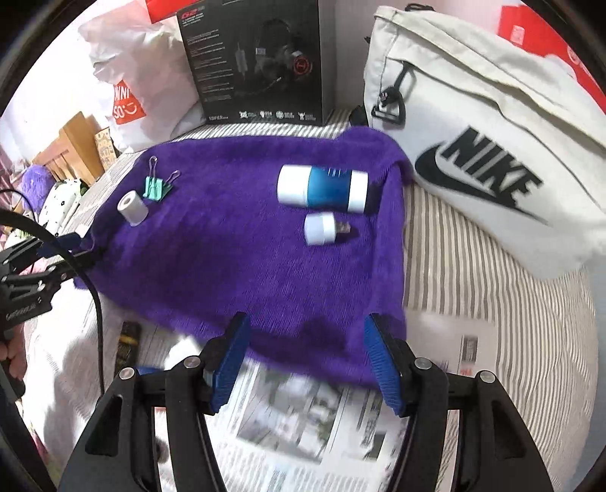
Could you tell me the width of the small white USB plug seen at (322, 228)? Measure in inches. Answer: Approximately 1.0 in
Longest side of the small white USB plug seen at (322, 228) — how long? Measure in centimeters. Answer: Approximately 3.7 cm
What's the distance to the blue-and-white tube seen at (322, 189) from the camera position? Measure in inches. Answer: Approximately 7.2 in
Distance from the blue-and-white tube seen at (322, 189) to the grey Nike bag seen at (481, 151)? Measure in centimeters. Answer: Approximately 14.3 cm
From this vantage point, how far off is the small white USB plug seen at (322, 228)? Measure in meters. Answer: Approximately 0.173 m
